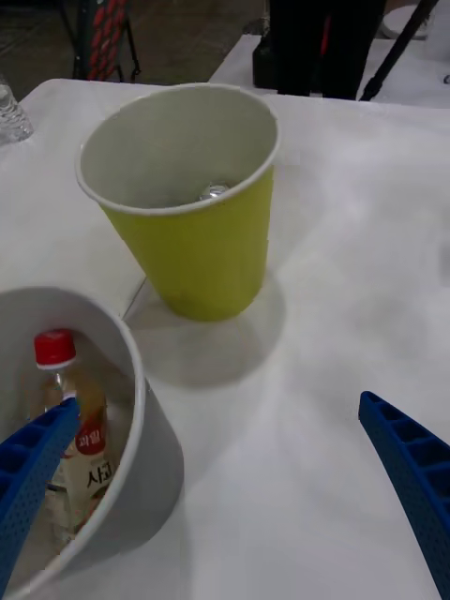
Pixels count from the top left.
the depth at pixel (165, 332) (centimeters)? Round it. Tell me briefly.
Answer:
Maybe 51 cm.
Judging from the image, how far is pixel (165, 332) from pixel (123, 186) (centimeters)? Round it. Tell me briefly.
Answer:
Approximately 20 cm.
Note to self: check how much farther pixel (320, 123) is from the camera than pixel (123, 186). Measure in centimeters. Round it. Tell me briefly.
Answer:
I'd say 28 cm.
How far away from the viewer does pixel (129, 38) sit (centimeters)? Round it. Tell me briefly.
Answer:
Roughly 249 cm.
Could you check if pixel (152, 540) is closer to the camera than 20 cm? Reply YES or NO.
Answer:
NO.
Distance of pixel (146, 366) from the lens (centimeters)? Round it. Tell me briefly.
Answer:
Maybe 49 cm.
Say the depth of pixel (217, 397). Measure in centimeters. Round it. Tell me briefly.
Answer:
45 cm or so.
